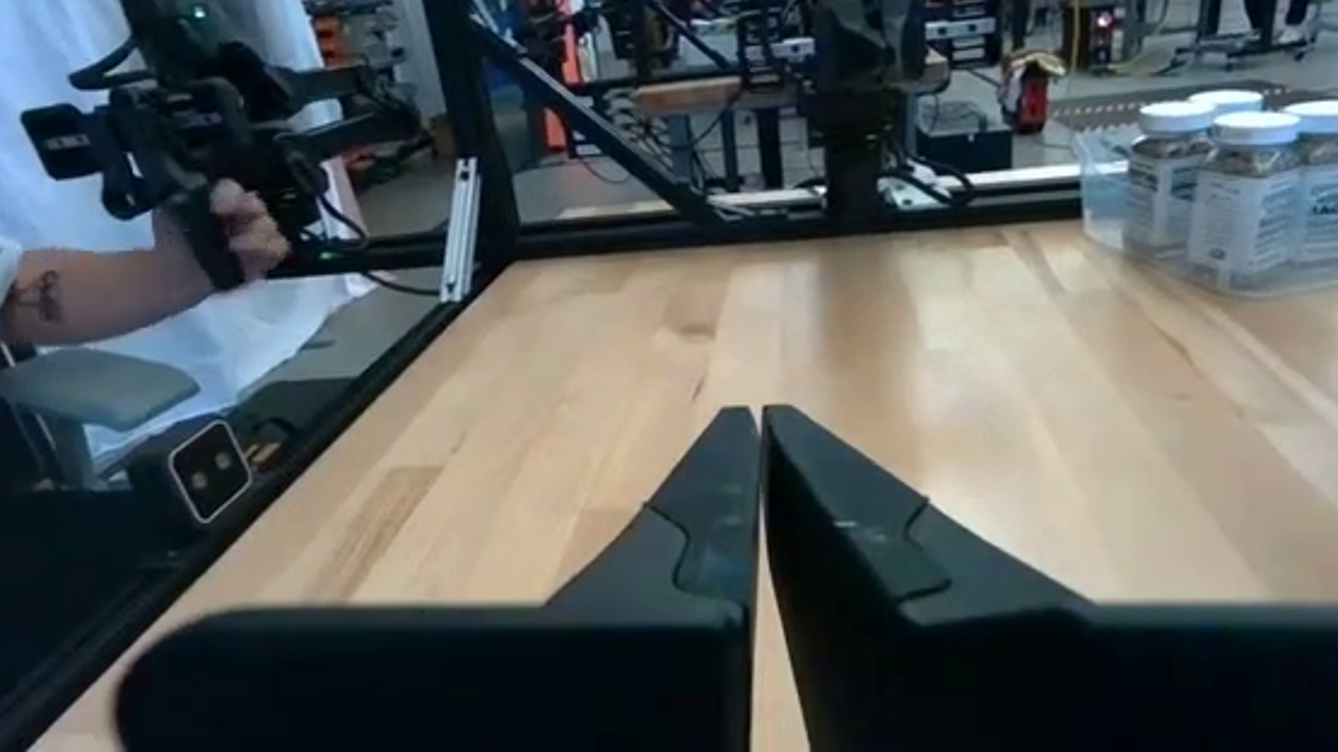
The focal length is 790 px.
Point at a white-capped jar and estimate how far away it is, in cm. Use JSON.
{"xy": [1168, 150], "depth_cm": 54.9}
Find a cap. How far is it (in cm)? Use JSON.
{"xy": [1242, 128], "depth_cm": 49.1}
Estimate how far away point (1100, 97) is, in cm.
479.6
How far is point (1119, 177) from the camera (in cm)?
61.1
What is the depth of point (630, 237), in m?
0.777
